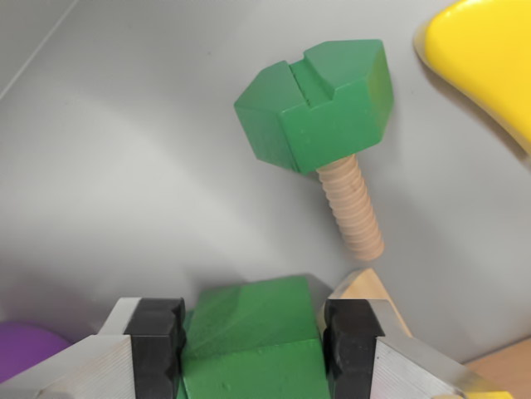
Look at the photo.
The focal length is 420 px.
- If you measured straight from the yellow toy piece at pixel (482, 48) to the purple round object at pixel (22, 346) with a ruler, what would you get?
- About 0.141 m.
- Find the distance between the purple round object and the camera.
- About 0.119 m.
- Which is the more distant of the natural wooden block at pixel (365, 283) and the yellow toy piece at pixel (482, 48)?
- The natural wooden block.
